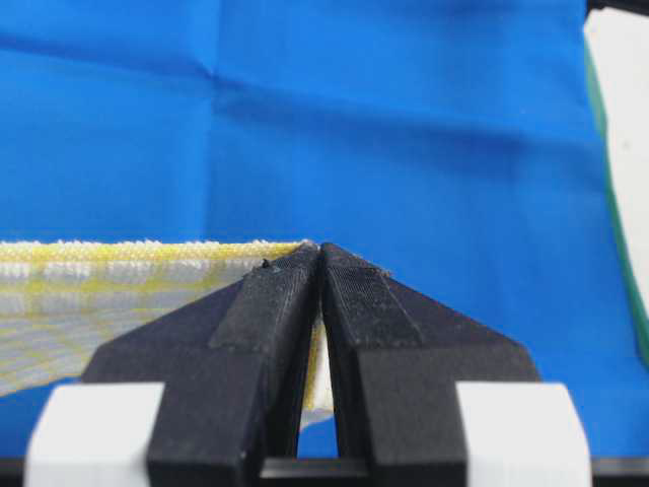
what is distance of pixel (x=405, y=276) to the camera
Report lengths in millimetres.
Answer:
Around 348 mm.
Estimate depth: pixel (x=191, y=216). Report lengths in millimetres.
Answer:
Around 332 mm.
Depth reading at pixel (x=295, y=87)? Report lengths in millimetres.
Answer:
Around 384 mm.
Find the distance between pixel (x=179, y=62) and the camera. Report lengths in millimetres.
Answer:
Around 371 mm.
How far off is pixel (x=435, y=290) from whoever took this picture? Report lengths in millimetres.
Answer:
Around 350 mm.
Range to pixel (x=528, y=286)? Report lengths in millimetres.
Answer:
Around 366 mm.
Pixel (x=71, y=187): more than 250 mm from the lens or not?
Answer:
Yep.
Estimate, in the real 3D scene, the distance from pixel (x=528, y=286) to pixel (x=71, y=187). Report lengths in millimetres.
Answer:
Around 253 mm.
